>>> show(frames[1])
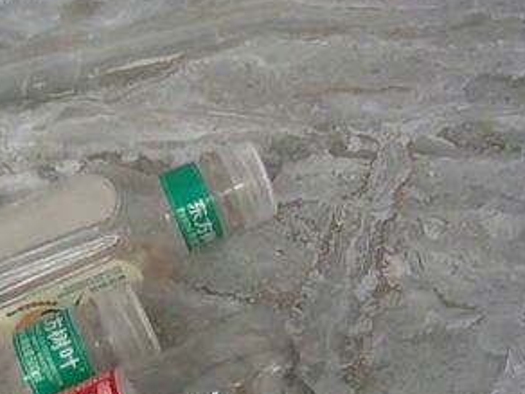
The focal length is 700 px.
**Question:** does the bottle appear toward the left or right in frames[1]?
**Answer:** Left

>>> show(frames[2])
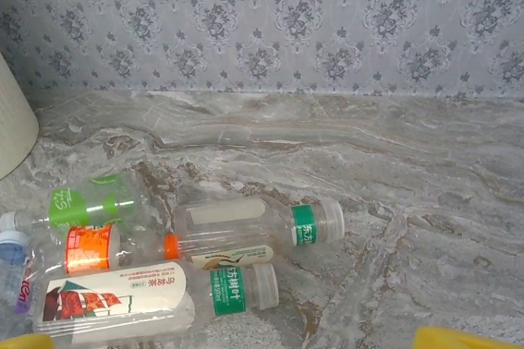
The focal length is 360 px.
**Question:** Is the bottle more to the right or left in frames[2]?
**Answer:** Left

